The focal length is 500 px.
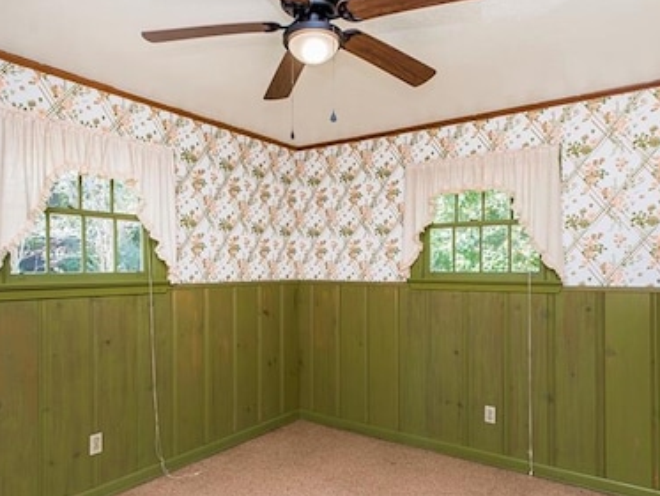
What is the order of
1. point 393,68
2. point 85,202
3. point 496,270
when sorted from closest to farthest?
point 393,68, point 85,202, point 496,270

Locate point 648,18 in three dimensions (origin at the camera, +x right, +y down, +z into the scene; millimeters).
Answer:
(1379, -983, 2259)

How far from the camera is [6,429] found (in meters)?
2.41

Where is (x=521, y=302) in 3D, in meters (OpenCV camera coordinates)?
(1.26, 0.37, 3.27)

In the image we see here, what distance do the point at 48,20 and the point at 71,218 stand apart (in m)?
1.04

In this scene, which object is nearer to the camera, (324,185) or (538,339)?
(538,339)

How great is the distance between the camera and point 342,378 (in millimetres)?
4089

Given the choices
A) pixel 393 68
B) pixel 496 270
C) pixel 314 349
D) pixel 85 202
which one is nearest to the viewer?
pixel 393 68

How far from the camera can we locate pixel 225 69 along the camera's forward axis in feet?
9.05

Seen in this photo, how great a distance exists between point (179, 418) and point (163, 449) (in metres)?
0.21

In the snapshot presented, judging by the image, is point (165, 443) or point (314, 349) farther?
point (314, 349)

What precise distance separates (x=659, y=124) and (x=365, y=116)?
5.82 ft

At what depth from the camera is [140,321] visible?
3.09 m

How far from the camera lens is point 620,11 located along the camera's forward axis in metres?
2.20

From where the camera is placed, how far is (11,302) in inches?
97.9

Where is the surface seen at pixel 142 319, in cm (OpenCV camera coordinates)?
(-119, 46, 310)

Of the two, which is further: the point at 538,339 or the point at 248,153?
the point at 248,153

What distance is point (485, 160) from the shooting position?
3457 millimetres

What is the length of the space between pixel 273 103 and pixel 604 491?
10.4ft

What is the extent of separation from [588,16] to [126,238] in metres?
2.69

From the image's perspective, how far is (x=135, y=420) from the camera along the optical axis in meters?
3.01

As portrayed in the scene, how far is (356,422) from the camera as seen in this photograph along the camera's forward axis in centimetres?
397

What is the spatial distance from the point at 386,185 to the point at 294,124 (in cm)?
85
